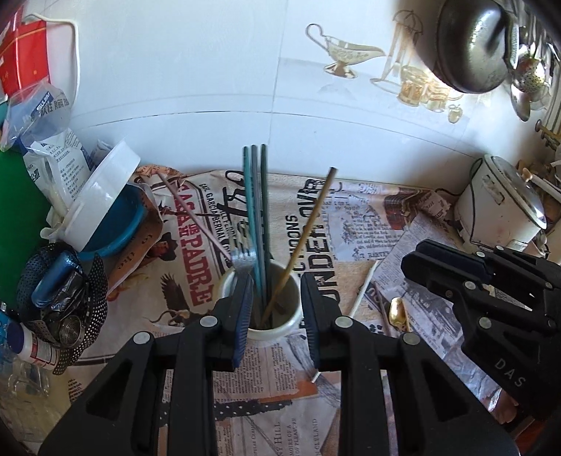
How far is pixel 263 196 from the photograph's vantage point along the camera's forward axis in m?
0.224

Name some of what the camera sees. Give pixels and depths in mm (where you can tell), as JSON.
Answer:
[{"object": "rice cooker", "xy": [505, 203]}, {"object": "white cup", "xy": [278, 326]}, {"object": "dark pan", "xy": [472, 42]}, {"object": "black perforated basket", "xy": [65, 302]}, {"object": "blue bowl", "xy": [120, 225], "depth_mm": 287}, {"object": "white tub", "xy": [102, 196], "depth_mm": 208}]

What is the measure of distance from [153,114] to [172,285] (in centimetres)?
27.5

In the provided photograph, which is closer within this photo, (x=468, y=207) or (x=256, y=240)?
(x=256, y=240)

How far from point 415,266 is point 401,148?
37.2 centimetres

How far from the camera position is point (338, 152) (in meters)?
0.394

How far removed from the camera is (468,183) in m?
0.475

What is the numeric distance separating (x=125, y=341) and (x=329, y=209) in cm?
42.9

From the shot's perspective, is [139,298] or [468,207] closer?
[139,298]

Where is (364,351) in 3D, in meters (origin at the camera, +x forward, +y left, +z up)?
(0.062, -0.028, -0.041)

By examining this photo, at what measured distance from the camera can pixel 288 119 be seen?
33.9 centimetres

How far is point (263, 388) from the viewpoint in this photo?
0.749ft

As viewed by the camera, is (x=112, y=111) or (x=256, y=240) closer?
(x=256, y=240)

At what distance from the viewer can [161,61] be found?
0.746 ft

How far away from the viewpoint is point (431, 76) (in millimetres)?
266

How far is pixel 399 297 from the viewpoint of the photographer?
33.1 cm

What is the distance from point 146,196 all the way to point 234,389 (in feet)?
0.985

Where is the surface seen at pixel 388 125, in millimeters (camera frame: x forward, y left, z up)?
(352, -202, 190)
